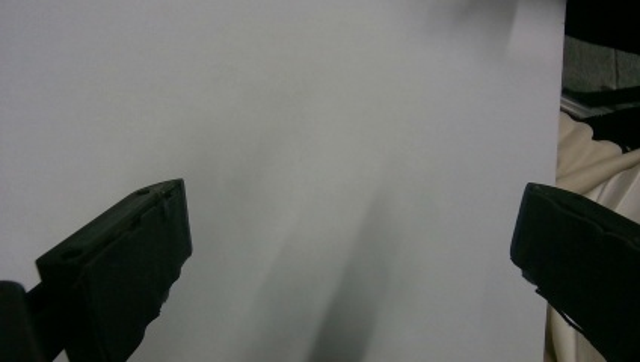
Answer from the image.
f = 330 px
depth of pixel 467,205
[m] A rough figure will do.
Approximately 0.18 meters.
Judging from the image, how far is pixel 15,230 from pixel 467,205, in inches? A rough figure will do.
About 8 inches apart.
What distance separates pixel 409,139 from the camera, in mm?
It's about 193 millimeters away.
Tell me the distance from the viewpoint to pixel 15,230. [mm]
Somewhere near 135 millimeters.
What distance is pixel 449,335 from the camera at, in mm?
Somewhere near 146 millimeters.
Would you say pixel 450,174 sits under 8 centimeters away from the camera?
No.
